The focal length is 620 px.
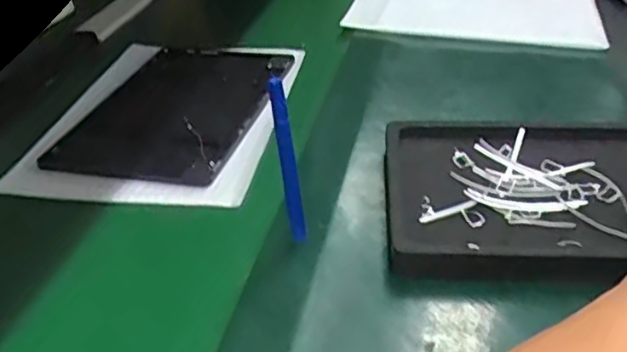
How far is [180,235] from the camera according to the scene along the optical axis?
17.69 inches

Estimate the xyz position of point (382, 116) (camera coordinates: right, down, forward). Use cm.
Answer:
(6.1, -5.3, 54.3)

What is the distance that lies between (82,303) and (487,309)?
11.28 inches

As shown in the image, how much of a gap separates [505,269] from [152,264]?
0.248 meters

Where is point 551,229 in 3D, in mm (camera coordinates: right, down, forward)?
(149, 33, 387)

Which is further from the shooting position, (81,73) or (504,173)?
(81,73)

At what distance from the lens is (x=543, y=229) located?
387 mm

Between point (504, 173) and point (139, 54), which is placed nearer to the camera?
point (504, 173)

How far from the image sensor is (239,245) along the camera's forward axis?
443mm

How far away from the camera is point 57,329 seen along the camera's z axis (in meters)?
0.446

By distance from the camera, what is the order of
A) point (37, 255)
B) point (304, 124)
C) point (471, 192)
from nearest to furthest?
point (471, 192) < point (37, 255) < point (304, 124)

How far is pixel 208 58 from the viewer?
0.648 meters

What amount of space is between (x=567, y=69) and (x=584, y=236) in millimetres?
272

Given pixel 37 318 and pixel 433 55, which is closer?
pixel 37 318

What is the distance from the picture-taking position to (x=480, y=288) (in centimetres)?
36.0

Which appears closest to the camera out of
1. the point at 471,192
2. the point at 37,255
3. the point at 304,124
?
the point at 471,192

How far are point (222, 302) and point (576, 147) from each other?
283 mm

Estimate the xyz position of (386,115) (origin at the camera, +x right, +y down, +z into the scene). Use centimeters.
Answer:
(6.4, -5.4, 54.4)

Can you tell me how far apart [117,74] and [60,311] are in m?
0.284

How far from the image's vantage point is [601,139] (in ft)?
1.468

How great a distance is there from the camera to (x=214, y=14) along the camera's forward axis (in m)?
1.330

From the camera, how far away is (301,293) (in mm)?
368

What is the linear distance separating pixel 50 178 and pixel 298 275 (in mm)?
229
